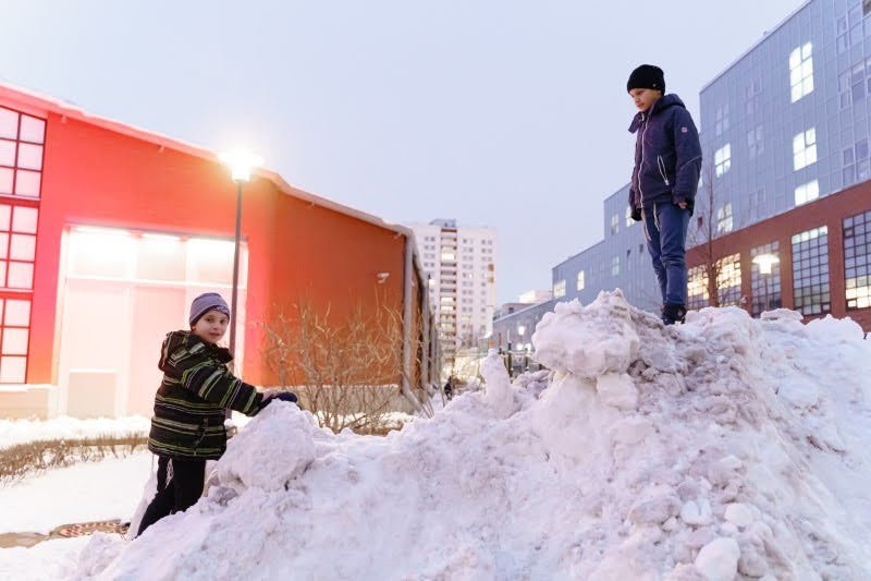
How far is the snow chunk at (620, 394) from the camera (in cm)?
275.4
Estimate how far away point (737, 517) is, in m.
2.117
